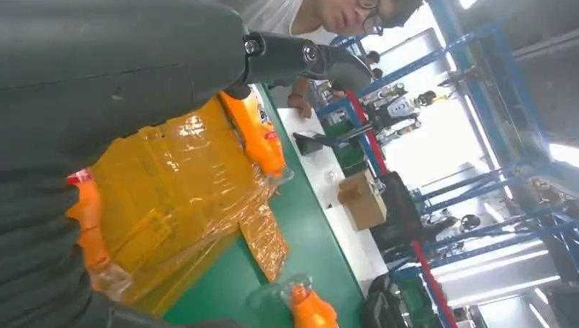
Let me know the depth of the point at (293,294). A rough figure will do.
52 centimetres.

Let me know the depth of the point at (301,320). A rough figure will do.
51 centimetres.

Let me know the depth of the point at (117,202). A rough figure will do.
32 centimetres.

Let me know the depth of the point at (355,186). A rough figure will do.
122 centimetres.

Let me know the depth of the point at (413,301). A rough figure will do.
248 centimetres.

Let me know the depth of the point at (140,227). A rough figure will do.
34 centimetres.

